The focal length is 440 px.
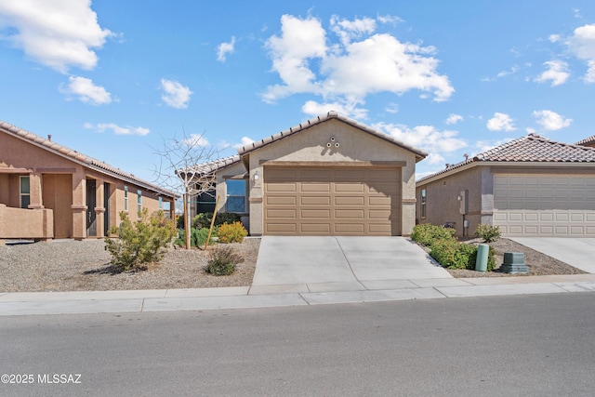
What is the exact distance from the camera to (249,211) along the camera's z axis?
18781 mm

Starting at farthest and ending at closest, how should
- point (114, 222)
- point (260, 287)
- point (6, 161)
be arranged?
point (114, 222) → point (6, 161) → point (260, 287)

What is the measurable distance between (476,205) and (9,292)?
16931 millimetres

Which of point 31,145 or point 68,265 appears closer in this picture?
point 68,265

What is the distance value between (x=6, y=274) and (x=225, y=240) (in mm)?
6854

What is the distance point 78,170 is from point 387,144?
1238 cm

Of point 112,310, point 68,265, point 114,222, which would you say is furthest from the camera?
point 114,222

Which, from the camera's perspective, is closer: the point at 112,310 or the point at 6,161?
the point at 112,310

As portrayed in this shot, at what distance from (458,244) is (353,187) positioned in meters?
4.87

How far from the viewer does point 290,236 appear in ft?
58.3

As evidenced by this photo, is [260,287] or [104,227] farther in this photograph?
[104,227]

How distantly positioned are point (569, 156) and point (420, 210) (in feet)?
37.4

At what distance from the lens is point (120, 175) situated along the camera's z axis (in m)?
20.9

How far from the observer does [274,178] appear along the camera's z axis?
708 inches

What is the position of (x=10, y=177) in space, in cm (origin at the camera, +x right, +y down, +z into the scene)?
(-1149, -86, 1764)

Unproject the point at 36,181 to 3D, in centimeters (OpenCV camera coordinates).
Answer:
(-1016, -65, 1716)

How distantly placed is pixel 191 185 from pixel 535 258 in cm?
1261

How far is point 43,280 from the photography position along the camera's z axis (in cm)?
1183

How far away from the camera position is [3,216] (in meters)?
15.0

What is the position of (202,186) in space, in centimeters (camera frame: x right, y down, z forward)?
(-375, -48, 1734)

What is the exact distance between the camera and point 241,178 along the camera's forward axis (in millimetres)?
20469

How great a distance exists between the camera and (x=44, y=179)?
1798 cm

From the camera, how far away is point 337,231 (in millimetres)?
17859
